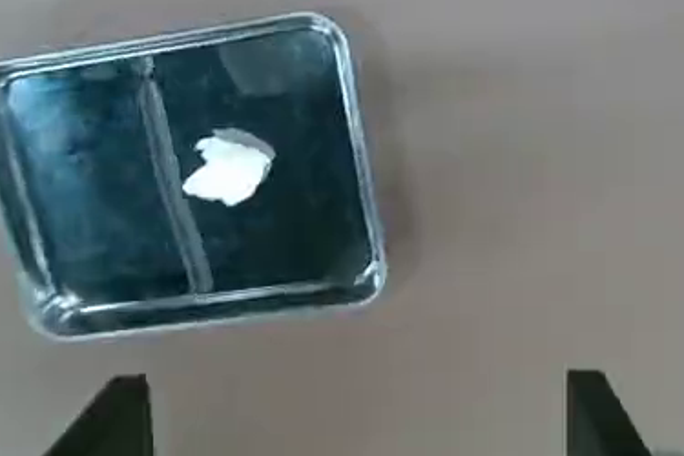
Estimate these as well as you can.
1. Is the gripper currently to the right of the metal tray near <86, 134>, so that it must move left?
Yes.
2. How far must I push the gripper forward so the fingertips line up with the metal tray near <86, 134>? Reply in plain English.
Only counting the approach direction, the metal tray near <86, 134> is forward of the fingertip plane by 13.1 in.
